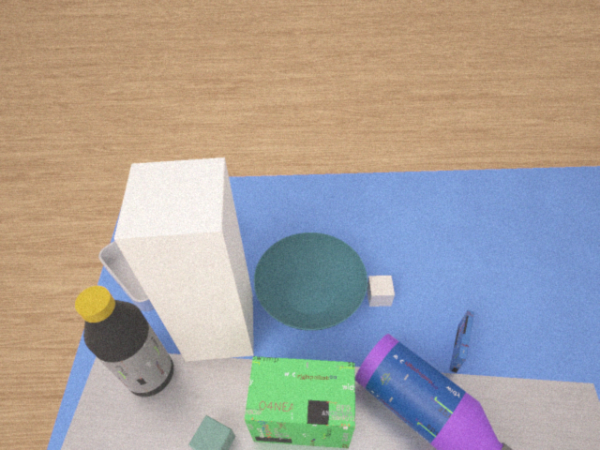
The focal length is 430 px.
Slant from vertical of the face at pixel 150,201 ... 90 deg
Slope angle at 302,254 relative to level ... 42 deg
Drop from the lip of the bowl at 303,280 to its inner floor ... 0.041 m
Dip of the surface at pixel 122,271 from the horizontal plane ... 0 deg
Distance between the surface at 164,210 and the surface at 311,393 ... 0.220 m
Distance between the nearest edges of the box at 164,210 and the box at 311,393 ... 0.038 m
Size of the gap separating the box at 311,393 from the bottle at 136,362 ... 0.106 m
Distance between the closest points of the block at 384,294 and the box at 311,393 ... 0.115 m
